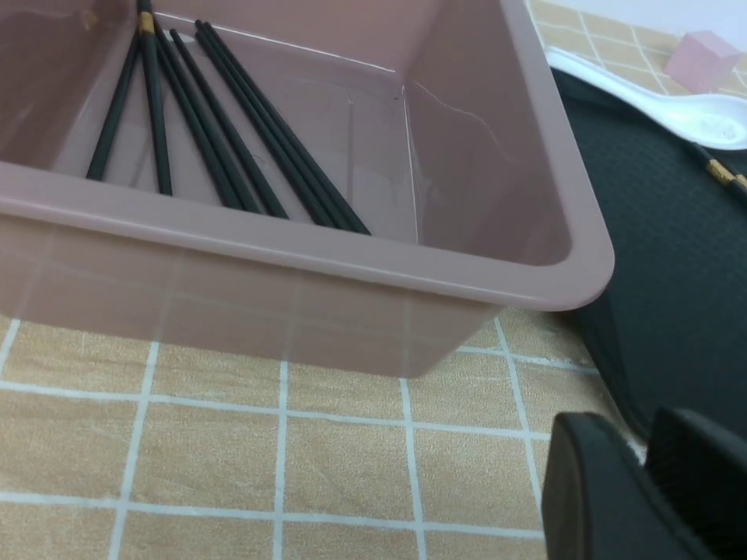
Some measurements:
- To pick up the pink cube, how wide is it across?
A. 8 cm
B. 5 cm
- B
